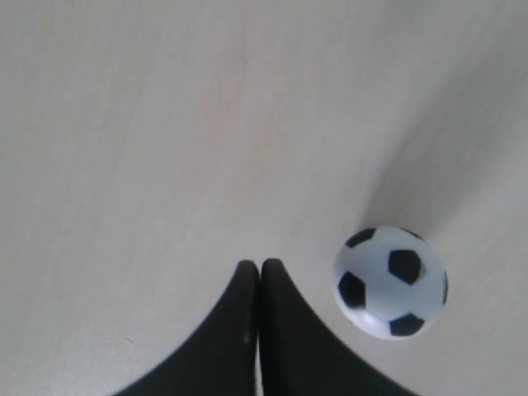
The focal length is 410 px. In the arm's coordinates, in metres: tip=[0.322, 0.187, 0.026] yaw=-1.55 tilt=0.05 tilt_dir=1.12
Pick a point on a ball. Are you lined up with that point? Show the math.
Ball: pixel (391, 285)
Going straight down, the gripper lands at: (264, 236)
Offset right in the picture ≈ 0.038 m
Offset up in the picture ≈ 0.003 m
Picture right, in the arm's axes = (cos(yaw), sin(yaw)) = (cos(-1.55), sin(-1.55)) = (0.021, -1.000)
Picture up, in the arm's axes = (-sin(yaw), cos(yaw)) = (1.000, 0.021)
Move = offset right · picture right + offset up · picture up = 0.038 · (0.021, -1.000) + 0.003 · (1.000, 0.021) = (0.004, -0.038) m
Target = tip + move = (0.322, 0.187) + (0.004, -0.038) = (0.326, 0.149) m
Distance to move = √(0.004² + (-0.038)²) = 0.038 m
Lined up (within 0.02 m)? 0.038 ≥ 0.02, so no
